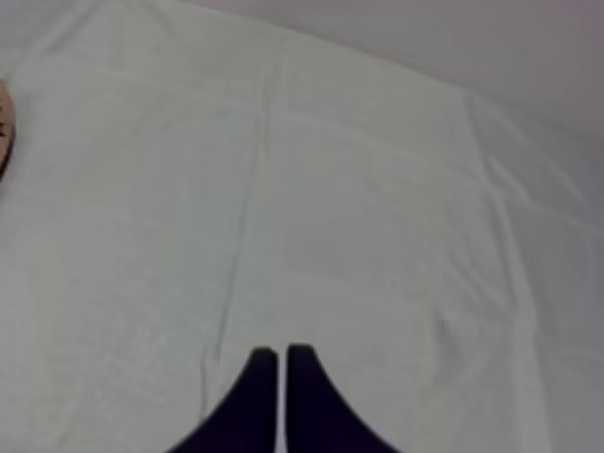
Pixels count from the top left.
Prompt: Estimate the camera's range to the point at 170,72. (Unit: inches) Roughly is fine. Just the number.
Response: 19

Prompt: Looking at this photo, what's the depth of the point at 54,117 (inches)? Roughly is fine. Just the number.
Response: 16

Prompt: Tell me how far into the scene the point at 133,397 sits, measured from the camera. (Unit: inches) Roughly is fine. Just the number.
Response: 10

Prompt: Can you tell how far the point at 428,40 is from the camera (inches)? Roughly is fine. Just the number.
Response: 23

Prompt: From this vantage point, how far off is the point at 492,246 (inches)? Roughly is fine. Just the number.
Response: 17

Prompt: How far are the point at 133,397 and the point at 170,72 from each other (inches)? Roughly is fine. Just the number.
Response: 13

